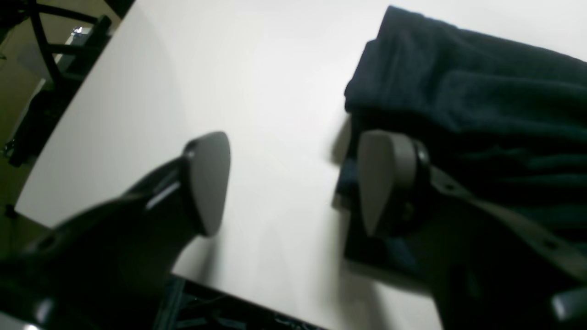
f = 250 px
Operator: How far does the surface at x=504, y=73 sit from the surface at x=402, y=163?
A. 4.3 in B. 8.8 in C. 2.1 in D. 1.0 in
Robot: A.
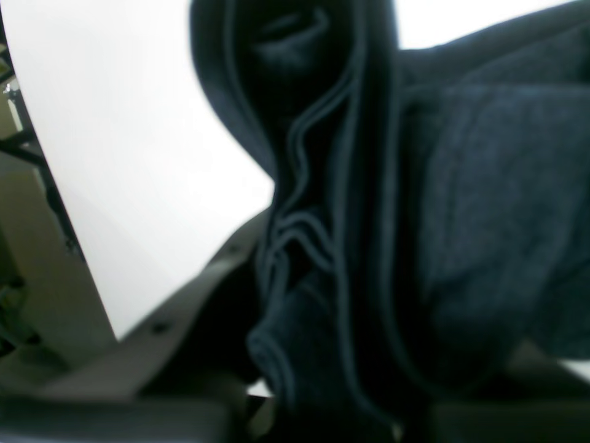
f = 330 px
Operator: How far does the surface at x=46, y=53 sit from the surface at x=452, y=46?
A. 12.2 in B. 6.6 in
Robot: A.
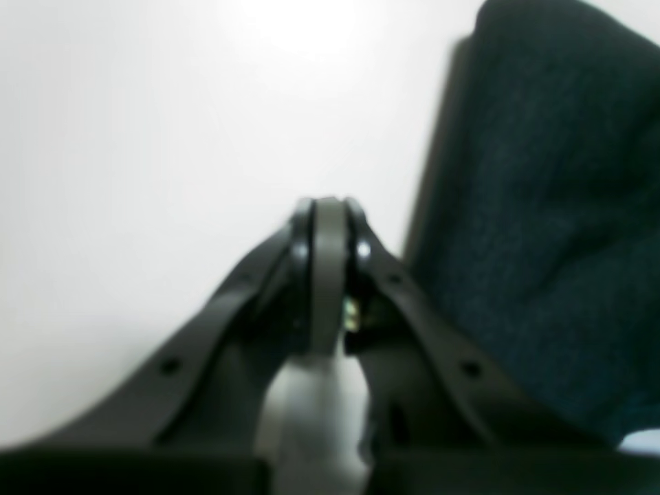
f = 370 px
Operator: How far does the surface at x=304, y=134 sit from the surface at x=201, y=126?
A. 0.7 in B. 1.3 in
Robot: B.
